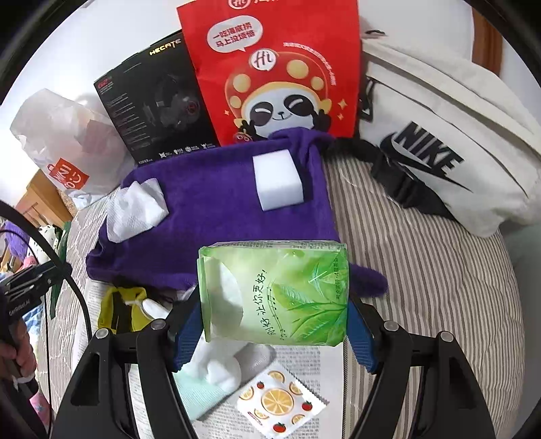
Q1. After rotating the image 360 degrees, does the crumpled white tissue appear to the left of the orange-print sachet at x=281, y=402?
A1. yes

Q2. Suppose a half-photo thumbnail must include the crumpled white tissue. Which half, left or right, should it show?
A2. left

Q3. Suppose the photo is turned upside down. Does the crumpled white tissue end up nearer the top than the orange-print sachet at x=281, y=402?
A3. no

